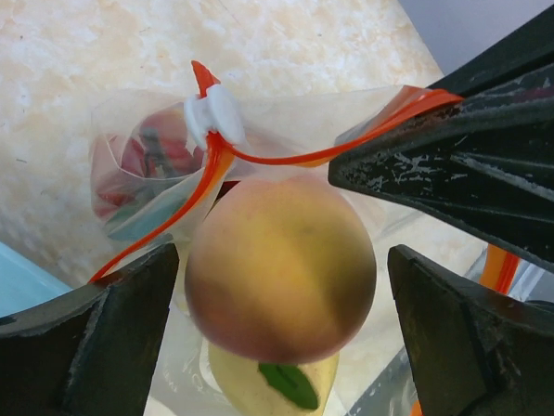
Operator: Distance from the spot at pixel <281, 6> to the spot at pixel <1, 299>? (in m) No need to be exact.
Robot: 0.41
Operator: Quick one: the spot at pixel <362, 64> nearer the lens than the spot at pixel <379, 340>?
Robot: No.
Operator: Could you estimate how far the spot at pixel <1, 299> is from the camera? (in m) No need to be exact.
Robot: 0.26
